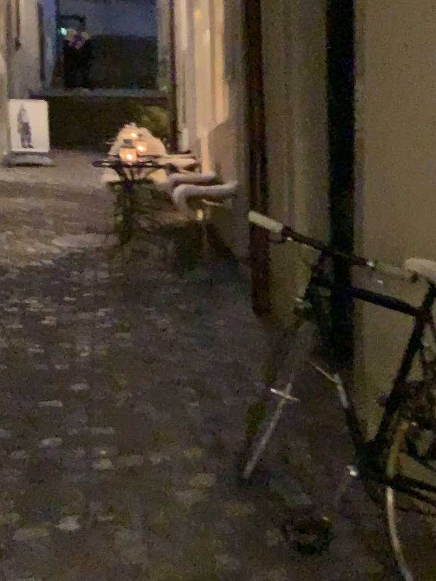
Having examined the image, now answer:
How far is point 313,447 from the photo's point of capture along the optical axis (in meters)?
3.23

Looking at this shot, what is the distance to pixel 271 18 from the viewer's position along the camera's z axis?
4.42 meters

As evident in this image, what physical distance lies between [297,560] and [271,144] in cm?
264

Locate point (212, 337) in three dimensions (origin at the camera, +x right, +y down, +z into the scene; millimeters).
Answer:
(-26, 254, 4733)

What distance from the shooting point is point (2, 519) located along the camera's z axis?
9.03 ft

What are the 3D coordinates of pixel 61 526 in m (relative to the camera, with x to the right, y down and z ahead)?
(-0.47, 0.72, 2.70)

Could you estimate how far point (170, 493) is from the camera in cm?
290

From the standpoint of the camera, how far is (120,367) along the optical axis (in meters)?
4.25

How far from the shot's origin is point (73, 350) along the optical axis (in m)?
4.50

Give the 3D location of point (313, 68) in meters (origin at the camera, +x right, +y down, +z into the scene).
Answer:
(0.48, -1.11, 4.40)

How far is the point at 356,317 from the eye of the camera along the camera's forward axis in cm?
353

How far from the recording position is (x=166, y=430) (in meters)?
3.45

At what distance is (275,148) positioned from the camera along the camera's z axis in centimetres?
457
